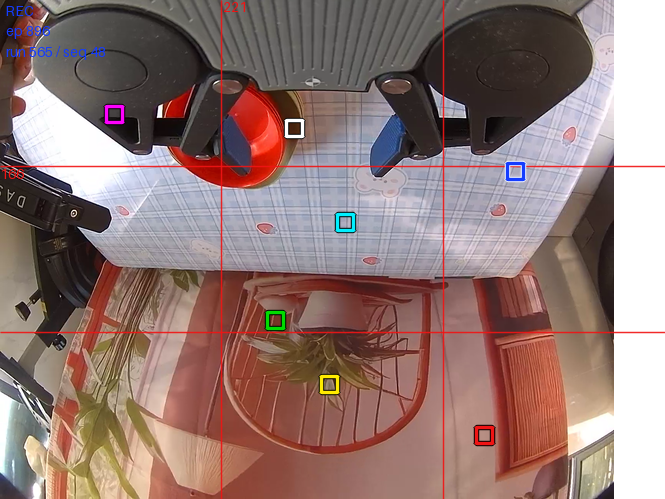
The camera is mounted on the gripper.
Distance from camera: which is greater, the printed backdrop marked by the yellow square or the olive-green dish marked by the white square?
The printed backdrop
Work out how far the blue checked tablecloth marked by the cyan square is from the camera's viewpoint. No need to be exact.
418mm
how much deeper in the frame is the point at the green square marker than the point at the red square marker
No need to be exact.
233mm
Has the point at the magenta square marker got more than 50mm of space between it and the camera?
Yep
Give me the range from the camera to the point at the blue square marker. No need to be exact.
307mm
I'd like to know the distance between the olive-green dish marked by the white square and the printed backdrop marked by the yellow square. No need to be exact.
447mm
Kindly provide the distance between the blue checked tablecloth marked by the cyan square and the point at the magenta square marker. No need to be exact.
372mm
